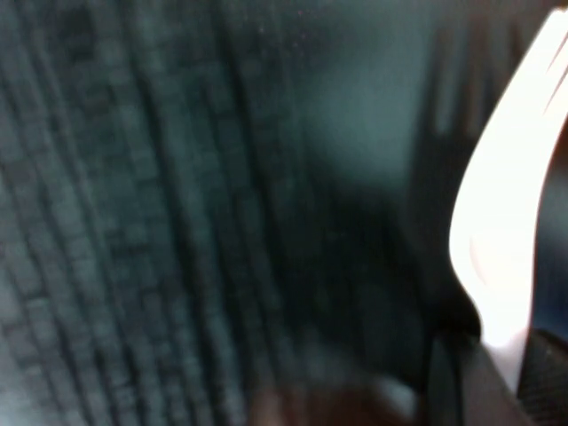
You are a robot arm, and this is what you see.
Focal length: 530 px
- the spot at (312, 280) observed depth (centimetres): 10.0
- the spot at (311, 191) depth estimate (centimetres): 9.4
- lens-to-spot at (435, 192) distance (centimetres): 10.0
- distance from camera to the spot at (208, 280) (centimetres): 9.5
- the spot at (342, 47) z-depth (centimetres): 8.6
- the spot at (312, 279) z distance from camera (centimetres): 10.0
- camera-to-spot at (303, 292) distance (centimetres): 10.1
